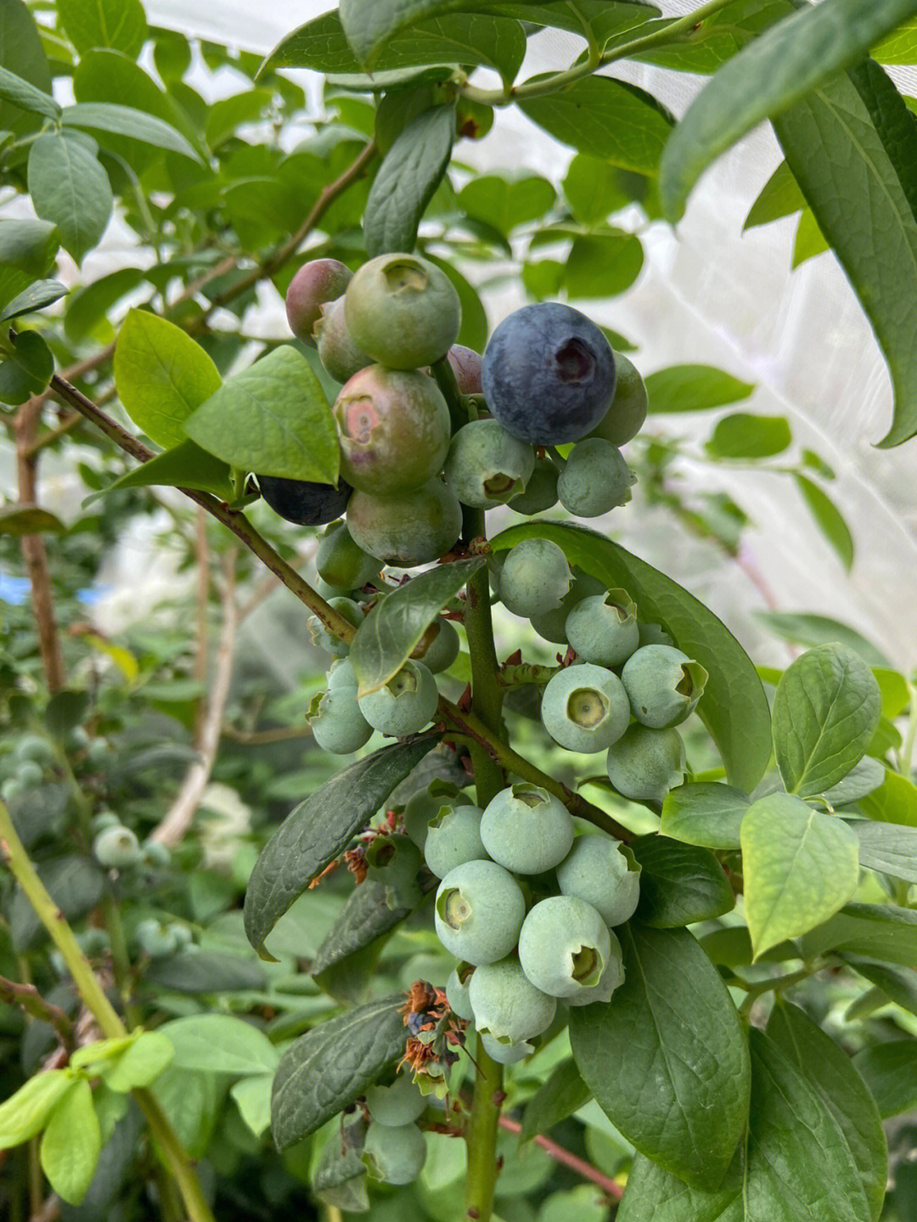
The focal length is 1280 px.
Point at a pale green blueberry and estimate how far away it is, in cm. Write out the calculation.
Pixel: (565, 946)
Opposite edges: (563, 896), (565, 996)
Span in pixels = √((565 - 563)² + (996 - 896)²) = 100 px
Real span ≈ 1.2 cm
Depth = focal length · real span / span in pixels = 1280 · 1.2 / 100 = 15.4 cm
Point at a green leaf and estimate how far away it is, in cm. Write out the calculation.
Pixel: (691, 635)
Opposite edges: (566, 523), (769, 757)
Span in pixels = √((769 - 566)² + (757 - 523)²) = 310 px
Real span ≈ 4.4 cm
Depth = focal length · real span / span in pixels = 1280 · 4.4 / 310 = 18.2 cm
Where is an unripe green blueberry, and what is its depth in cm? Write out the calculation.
Pixel: (390, 430)
Opposite edges: (390, 369), (390, 495)
Span in pixels = 495 - 369 = 126 px
Real span ≈ 1.5 cm
Depth = focal length · real span / span in pixels = 1280 · 1.5 / 126 = 15.2 cm
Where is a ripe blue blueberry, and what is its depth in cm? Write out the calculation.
Pixel: (548, 374)
Opposite edges: (540, 302), (556, 445)
Span in pixels = √((556 - 540)² + (445 - 302)²) = 144 px
Real span ≈ 1.7 cm
Depth = focal length · real span / span in pixels = 1280 · 1.7 / 144 = 15.1 cm
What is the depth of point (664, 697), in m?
0.164
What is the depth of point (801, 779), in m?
0.167
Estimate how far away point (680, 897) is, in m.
0.169
